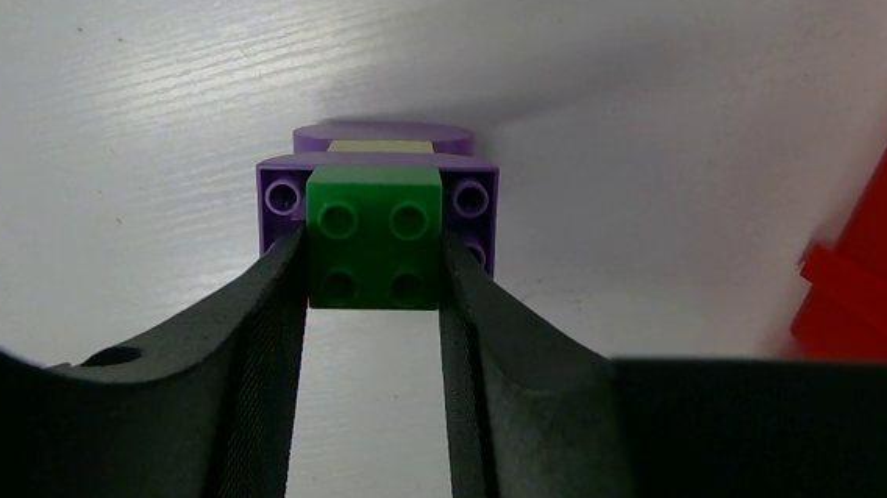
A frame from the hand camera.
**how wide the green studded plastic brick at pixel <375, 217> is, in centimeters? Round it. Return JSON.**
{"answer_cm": 3}

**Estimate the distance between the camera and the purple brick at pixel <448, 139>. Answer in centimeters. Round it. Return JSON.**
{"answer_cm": 22}

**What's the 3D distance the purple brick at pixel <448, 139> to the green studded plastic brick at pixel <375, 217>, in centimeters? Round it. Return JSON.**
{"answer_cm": 8}

